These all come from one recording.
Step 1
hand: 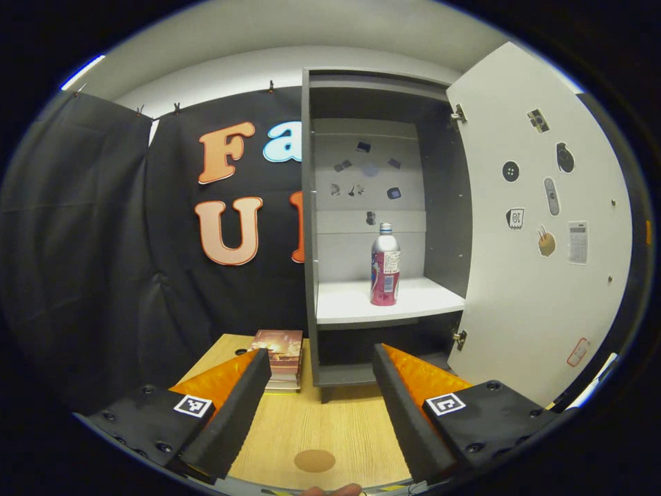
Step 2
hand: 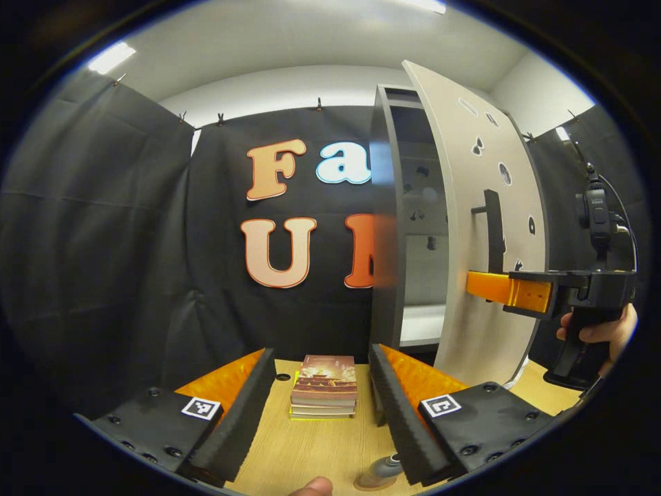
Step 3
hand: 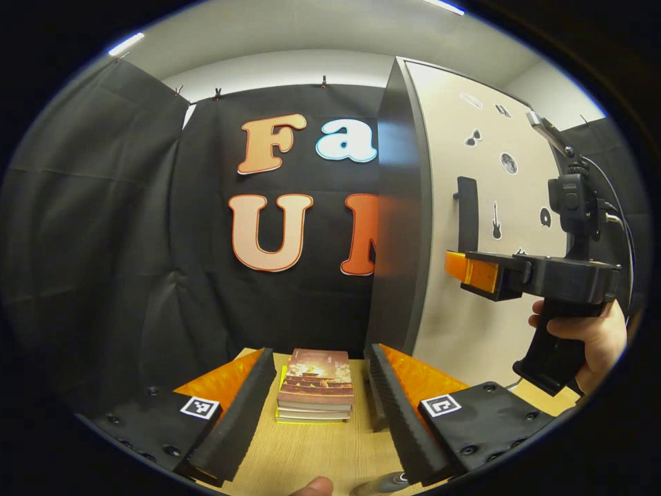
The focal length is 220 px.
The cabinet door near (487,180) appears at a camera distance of 272 millimeters.
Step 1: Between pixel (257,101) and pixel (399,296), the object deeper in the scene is pixel (257,101).
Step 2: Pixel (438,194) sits 682 millimeters from the camera.
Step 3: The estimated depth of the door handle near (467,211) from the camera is 246 millimeters.
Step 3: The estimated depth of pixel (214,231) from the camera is 805 millimeters.
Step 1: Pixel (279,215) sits 858 millimeters from the camera.
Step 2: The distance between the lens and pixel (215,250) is 891 millimeters.
